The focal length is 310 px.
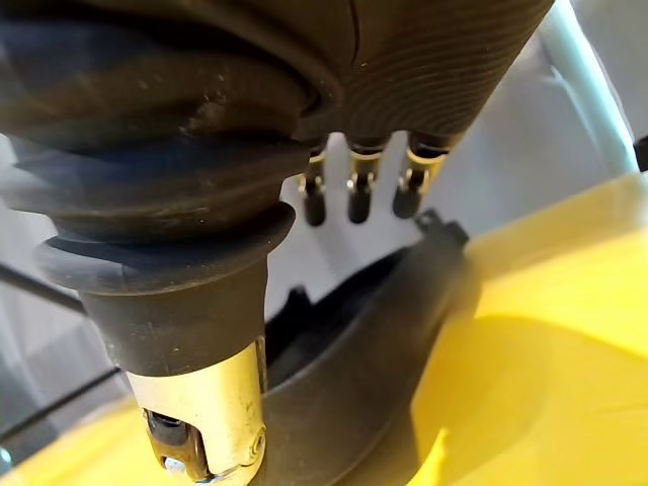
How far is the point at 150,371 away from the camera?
64 mm

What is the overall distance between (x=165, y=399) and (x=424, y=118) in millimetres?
92

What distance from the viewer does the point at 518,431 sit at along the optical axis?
11.3 cm

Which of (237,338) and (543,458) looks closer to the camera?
(237,338)

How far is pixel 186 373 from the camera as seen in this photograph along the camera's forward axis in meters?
0.065

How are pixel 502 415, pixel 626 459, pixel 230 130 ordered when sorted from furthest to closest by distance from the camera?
pixel 502 415
pixel 626 459
pixel 230 130

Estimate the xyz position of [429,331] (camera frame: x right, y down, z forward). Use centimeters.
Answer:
(6.6, 4.4, 17.8)

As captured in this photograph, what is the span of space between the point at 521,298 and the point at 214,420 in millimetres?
172

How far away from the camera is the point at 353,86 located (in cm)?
6.6

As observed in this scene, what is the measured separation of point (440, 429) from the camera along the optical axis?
130 millimetres

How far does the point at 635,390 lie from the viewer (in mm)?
100

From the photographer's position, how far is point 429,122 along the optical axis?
8.1 centimetres

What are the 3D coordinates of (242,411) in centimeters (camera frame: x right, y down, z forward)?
(-1.9, 3.9, 7.7)

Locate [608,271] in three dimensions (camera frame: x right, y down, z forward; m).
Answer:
(0.149, 0.008, 0.155)

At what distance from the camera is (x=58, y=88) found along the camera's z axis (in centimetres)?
3.8

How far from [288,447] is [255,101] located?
0.399 feet

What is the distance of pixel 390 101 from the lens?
72mm

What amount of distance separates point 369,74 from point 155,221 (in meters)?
0.051

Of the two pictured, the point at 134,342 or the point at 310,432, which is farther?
the point at 310,432

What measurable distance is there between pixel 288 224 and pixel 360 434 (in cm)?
11.0

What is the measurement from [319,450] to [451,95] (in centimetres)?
12.9

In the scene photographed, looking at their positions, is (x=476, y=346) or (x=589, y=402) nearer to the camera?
(x=589, y=402)

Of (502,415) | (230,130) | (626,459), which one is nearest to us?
(230,130)
